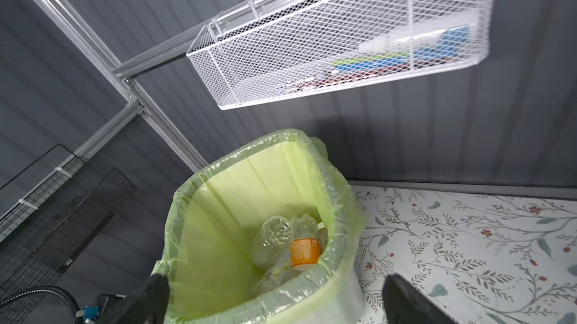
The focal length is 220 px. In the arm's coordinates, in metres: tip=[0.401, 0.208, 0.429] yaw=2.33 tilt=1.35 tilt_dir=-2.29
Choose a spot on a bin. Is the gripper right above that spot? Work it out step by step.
Bin: pixel (278, 176)
Spot straight below the gripper: below the image
Error right in the image ≈ -0.075 m
Error up in the image ≈ 0.265 m
Image right, in the arm's axes = (cos(yaw), sin(yaw)) = (cos(2.33), sin(2.33)) = (-0.688, 0.725)
Image up, in the arm's axes = (-sin(yaw), cos(yaw)) = (-0.725, -0.688)
Move = error right · image right + error up · image up = -0.075 · (-0.688, 0.725) + 0.265 · (-0.725, -0.688) = (-0.141, -0.237) m
Goal = tip + move = (0.401, 0.208) + (-0.141, -0.237) = (0.260, -0.029) m
Distance to move = √((-0.141)² + (-0.237)²) = 0.276 m
Lined up (within 0.02 m)? 0.276 ≥ 0.02, so no
